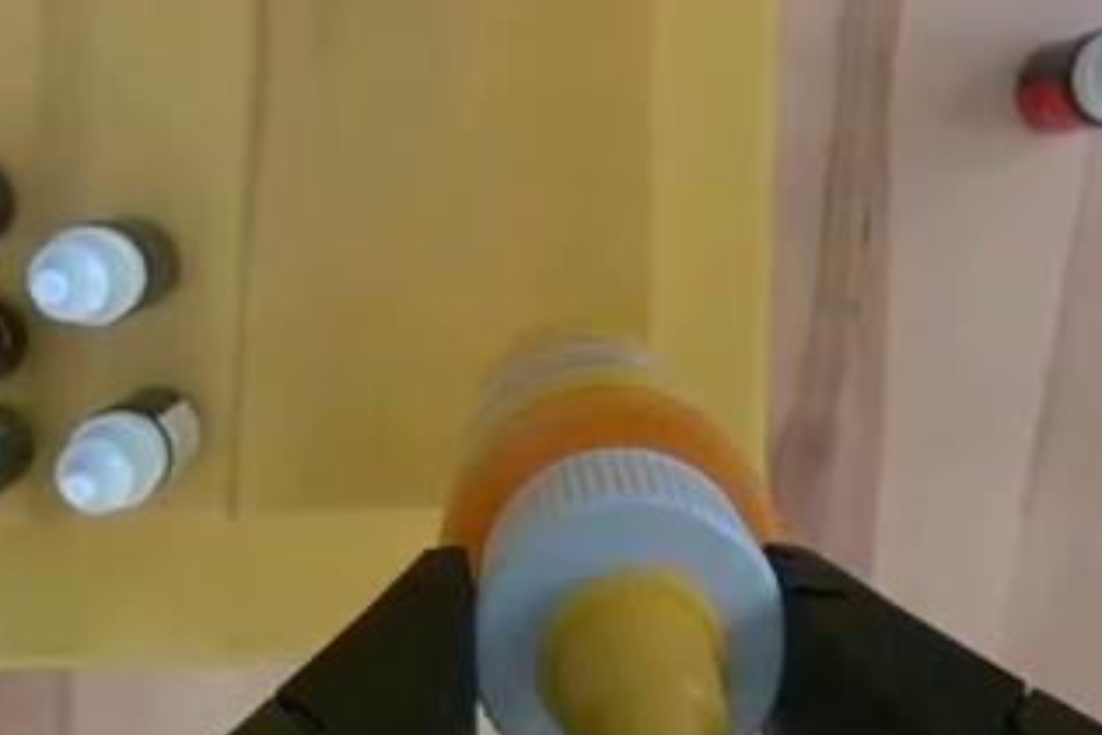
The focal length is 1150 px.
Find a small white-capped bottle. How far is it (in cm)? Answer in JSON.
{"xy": [127, 453], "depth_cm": 20.8}
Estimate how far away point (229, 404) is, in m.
0.24
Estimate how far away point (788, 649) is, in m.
0.09
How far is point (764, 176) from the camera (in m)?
0.24
